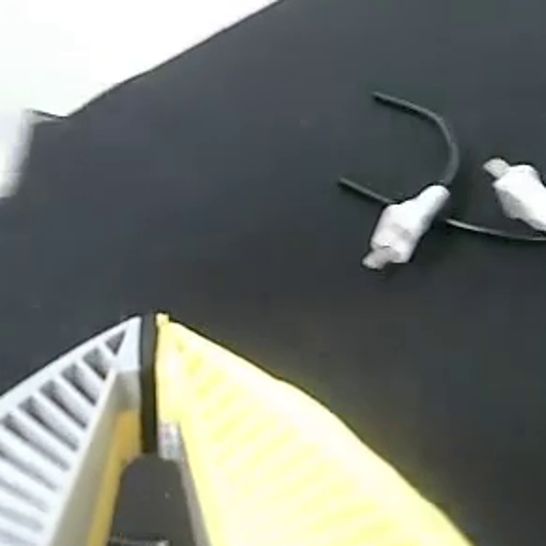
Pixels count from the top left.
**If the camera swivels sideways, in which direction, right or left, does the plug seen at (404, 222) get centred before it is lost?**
right

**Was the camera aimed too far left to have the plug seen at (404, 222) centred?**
yes

